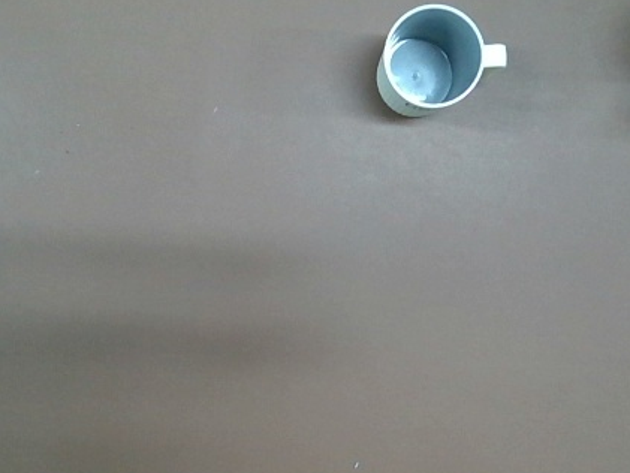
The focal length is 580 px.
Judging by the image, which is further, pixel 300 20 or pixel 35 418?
pixel 35 418

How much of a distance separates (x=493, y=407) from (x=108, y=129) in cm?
48.5

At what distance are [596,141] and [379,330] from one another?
28.8 cm

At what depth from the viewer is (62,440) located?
609mm

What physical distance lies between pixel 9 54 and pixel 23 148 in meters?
0.09

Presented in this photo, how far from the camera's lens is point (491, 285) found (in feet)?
1.93

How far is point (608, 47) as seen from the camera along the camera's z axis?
56.5cm

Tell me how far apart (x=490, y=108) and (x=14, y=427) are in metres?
0.59

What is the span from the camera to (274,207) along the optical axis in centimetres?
58.3

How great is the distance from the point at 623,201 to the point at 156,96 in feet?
1.56

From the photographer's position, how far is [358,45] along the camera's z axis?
56.9 cm

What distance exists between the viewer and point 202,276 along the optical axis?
0.59m

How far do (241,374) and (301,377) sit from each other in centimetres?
6.3

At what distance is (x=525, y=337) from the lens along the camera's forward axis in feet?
1.94

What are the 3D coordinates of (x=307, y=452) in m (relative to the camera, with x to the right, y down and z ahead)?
(-0.008, 0.233, 0.607)

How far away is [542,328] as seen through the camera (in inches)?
23.27

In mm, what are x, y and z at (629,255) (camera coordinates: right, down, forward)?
(324, 19, 583)

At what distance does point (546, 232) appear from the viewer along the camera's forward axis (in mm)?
582

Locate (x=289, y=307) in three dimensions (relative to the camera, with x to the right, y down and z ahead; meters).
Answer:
(-0.026, 0.073, 0.593)
